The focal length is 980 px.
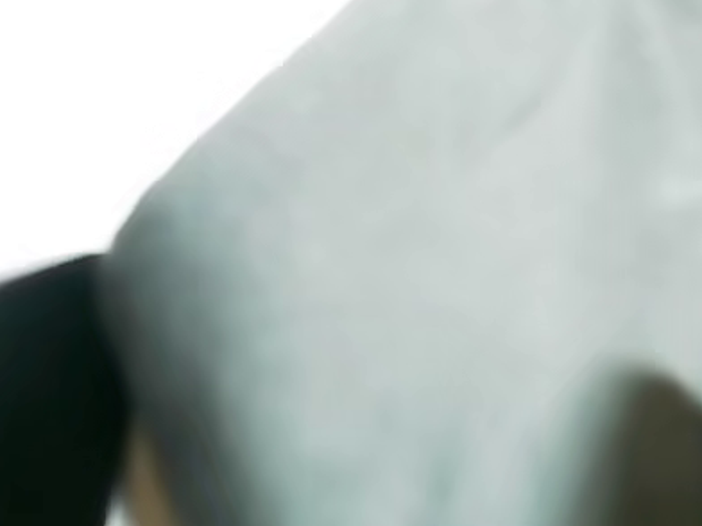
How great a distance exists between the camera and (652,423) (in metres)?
0.11

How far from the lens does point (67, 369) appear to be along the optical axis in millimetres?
89

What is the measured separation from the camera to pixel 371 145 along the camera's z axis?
11.4 cm

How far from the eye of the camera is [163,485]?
0.322 feet

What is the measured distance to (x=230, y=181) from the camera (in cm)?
11.3

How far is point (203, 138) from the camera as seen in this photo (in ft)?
0.38

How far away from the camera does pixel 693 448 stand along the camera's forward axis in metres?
0.11
